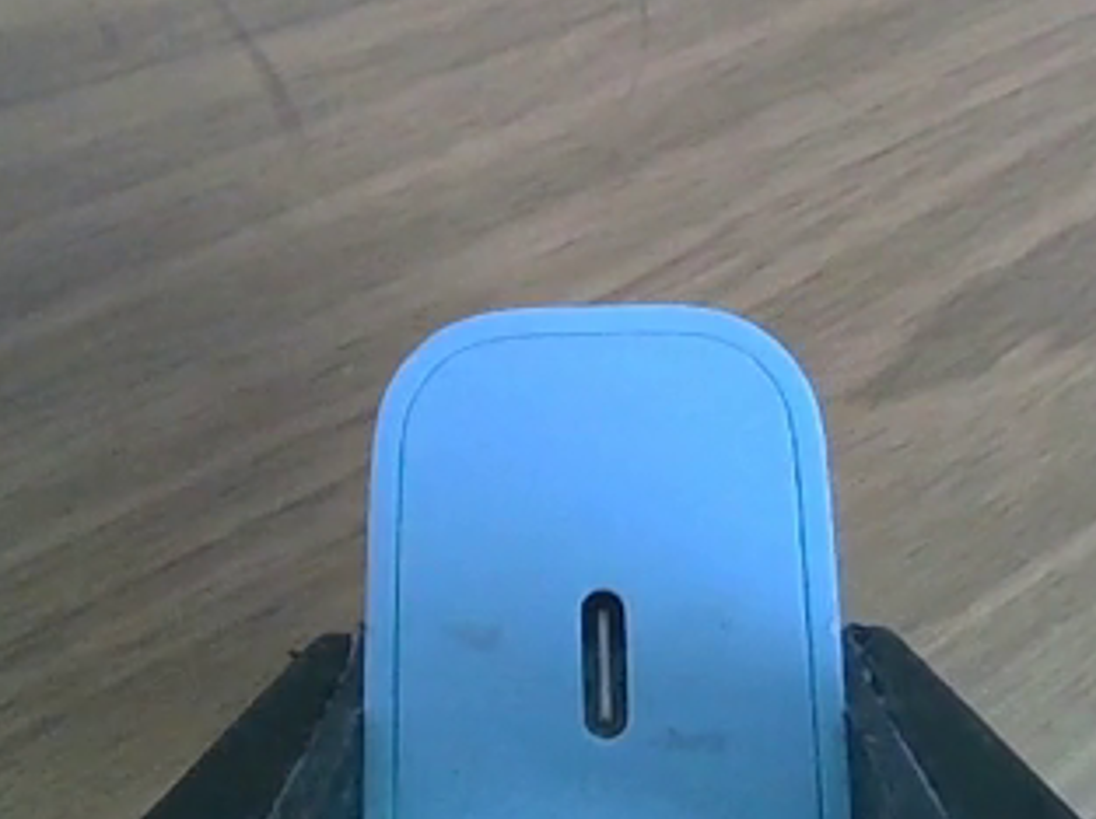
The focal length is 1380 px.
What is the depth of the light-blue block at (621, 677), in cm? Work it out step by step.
Physical span ≈ 2.9 cm
Opposite edges: (365, 677), (842, 677)
Apparent span = 842 - 365 = 477 px
Distance = focal length * physical span / apparent span = 1380 * 2.9 / 477 = 8.4 cm
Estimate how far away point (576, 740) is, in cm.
8.2
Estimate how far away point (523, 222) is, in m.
0.157
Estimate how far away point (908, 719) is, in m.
0.080
